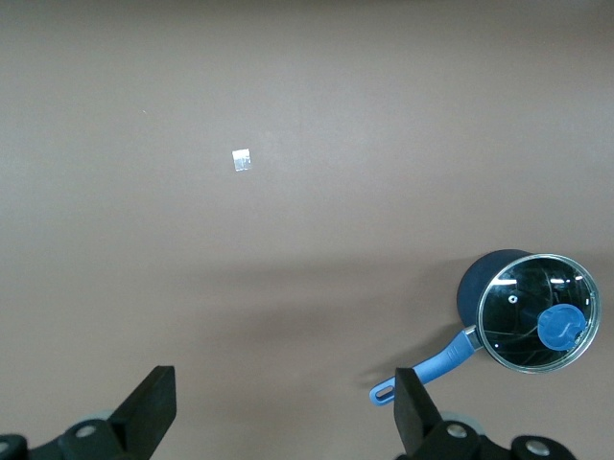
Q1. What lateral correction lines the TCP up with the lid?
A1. That's 307 mm to the right.

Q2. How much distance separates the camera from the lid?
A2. 468 mm, roughly.

